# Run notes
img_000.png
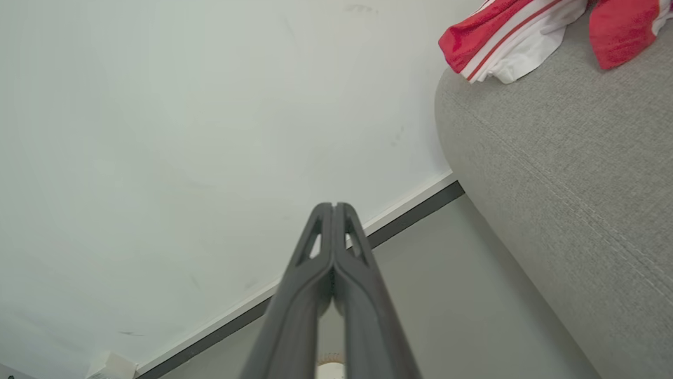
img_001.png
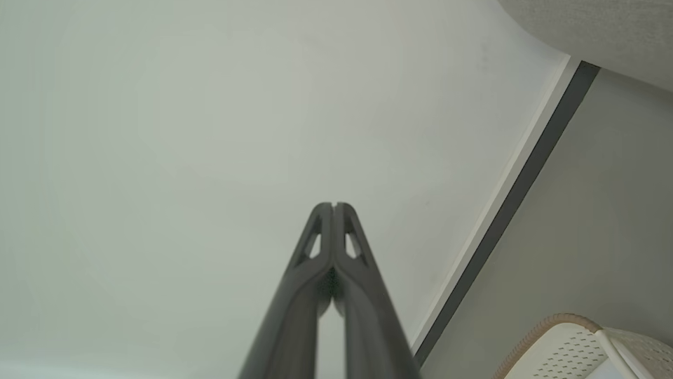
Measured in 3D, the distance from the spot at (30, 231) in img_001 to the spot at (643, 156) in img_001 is 41.6 in.
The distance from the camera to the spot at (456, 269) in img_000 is 24.6 in.
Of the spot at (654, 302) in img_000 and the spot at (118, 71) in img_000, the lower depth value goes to the spot at (654, 302) in img_000.
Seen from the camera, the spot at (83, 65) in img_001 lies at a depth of 19.9 in.
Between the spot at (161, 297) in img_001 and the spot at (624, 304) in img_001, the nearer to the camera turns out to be the spot at (624, 304) in img_001.
